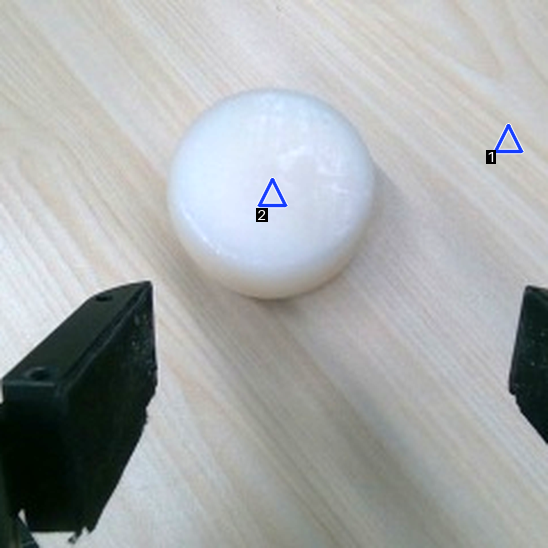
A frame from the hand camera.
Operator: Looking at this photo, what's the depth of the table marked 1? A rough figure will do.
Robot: 8 inches
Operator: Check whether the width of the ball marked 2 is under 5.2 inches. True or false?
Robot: True
